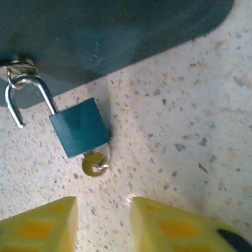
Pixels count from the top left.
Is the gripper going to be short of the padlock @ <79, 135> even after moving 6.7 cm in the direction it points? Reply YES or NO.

NO.

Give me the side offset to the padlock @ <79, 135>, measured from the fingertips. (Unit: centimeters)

left by 1.2

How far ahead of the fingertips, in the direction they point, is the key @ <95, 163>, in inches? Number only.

1.2

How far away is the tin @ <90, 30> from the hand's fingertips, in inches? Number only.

2.8

